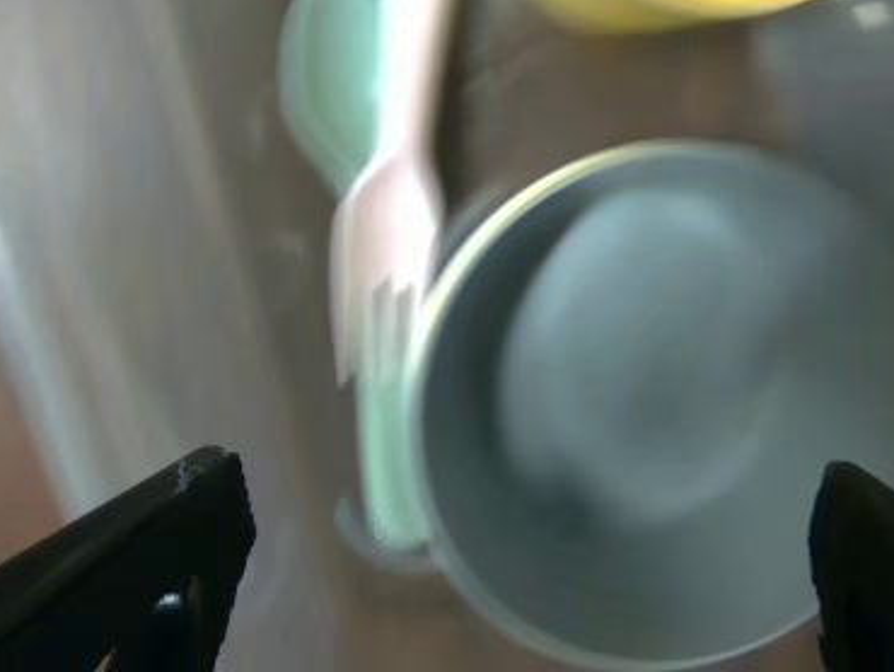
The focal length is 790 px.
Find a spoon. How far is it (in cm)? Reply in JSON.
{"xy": [329, 44], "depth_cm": 21.2}
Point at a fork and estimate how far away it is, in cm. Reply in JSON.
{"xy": [397, 141], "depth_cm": 20.9}
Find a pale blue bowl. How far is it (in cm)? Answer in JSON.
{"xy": [684, 404], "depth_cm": 20.9}
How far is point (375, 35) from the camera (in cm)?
21.2
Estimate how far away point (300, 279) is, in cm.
22.1
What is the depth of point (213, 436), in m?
0.223
